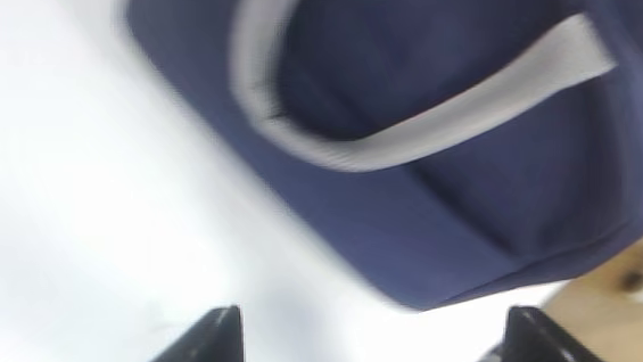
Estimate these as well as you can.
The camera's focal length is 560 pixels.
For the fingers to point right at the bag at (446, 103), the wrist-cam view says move up.
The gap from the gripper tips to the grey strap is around 12.9 cm.
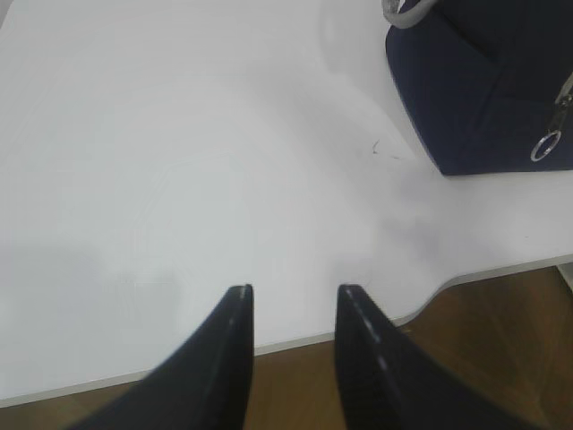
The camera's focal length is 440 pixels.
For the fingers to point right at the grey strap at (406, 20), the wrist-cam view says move up.
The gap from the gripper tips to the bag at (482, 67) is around 28.9 cm.
